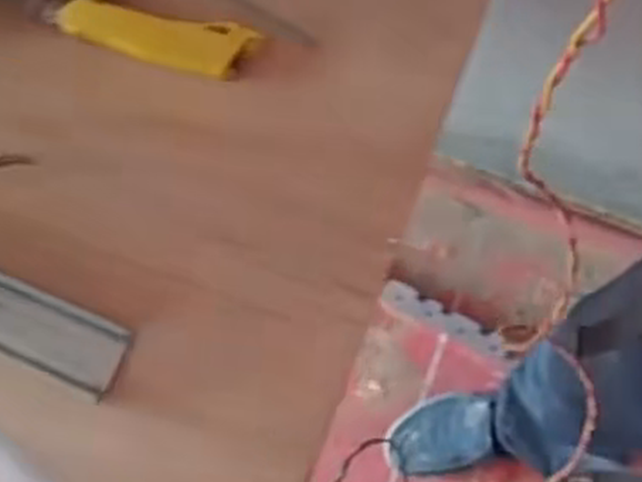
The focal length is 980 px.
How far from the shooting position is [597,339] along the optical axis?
0.72 m

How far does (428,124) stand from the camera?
0.68 m

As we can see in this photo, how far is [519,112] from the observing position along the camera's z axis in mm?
1416

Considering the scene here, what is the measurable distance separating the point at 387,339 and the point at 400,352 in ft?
0.09

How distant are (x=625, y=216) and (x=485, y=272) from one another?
0.760ft

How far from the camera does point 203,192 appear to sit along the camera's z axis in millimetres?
687

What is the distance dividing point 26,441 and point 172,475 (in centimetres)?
9.6

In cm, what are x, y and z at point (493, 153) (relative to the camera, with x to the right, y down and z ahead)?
(26.3, -13.3, 151.1)

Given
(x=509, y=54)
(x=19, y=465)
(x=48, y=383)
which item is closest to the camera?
(x=19, y=465)

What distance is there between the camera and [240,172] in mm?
690

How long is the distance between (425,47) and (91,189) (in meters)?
0.26

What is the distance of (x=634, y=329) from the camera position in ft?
2.05

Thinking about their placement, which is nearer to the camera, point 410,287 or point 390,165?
point 390,165

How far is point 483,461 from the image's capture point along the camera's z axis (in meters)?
1.45

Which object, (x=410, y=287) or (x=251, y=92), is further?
(x=410, y=287)

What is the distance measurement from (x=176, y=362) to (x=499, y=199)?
104.3cm

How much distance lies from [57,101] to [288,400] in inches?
10.62

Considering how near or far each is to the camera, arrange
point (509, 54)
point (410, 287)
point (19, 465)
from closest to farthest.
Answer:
point (19, 465)
point (509, 54)
point (410, 287)

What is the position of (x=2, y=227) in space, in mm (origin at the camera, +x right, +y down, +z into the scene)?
(-222, -9, 675)

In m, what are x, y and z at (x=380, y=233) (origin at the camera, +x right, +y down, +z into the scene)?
(0.040, -0.005, 0.670)

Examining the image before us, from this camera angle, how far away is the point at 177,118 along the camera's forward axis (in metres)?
0.70

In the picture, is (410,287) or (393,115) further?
(410,287)

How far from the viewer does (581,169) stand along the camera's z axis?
56.14 inches
